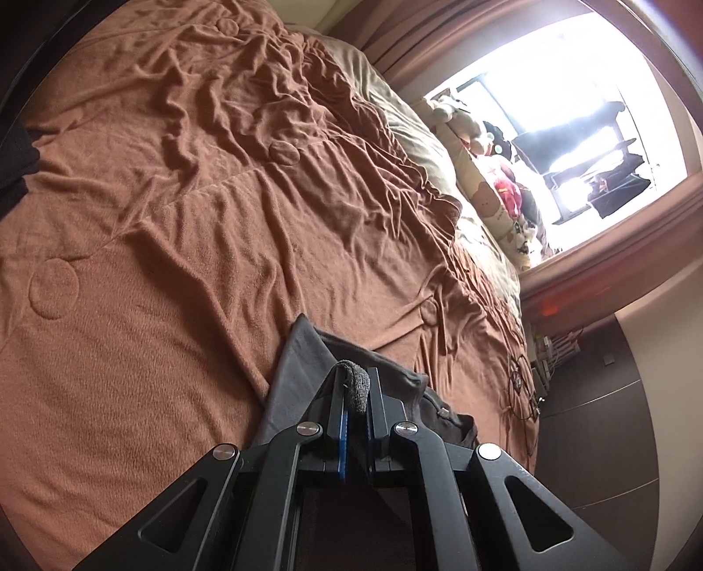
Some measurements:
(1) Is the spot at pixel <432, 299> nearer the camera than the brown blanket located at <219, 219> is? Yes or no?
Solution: No
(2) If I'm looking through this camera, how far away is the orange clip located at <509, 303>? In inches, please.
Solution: Not in frame
